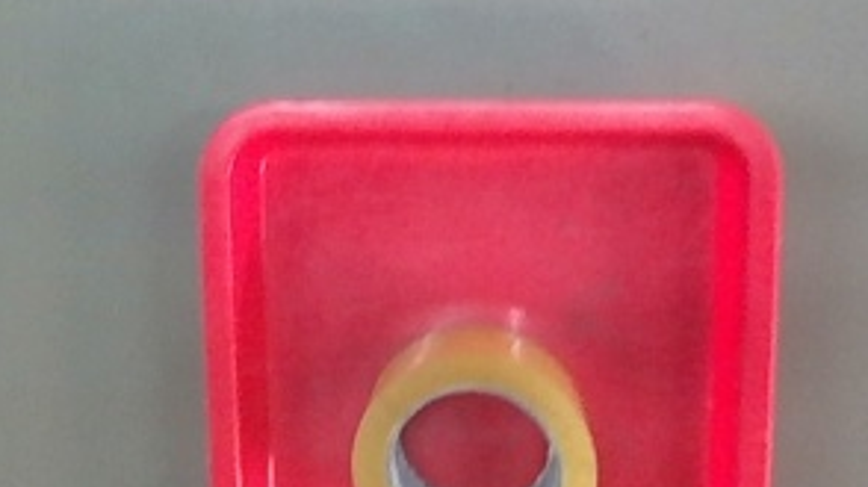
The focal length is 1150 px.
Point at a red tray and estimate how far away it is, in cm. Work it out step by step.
Pixel: (603, 231)
Endpoints: (211, 438), (769, 438)
Apparent span = 769 - 211 = 558 px
Physical span ≈ 26.2 cm
Depth = focal length × physical span / apparent span = 1150 × 26.2 / 558 = 54.0 cm
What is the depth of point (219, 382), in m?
0.537
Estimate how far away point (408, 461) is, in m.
0.567
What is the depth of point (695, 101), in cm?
53.6
